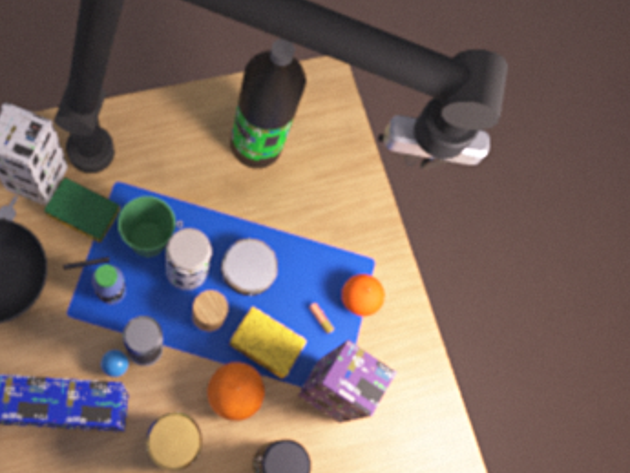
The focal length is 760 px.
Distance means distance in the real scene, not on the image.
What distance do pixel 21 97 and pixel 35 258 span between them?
39.11 inches

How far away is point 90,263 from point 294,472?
436 mm

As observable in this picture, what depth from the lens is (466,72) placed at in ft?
2.53

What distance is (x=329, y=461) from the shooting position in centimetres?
114.4

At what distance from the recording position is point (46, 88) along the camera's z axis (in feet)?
6.49

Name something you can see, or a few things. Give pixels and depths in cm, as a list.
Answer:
- can (249, 267): 116.6 cm
- bottle (108, 283): 105.5 cm

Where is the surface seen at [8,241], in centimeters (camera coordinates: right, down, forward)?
(-46.7, 0.9, 112.7)

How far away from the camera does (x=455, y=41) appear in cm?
224.7

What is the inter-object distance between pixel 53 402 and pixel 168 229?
330 millimetres

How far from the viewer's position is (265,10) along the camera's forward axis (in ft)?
2.34

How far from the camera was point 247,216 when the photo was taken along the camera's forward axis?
1.23 metres

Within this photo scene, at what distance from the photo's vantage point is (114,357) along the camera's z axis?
1.09 m

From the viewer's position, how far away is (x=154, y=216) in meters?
1.17

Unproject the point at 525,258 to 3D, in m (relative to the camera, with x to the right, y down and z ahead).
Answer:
(0.552, 0.056, 2.092)

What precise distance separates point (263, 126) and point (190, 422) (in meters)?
0.42
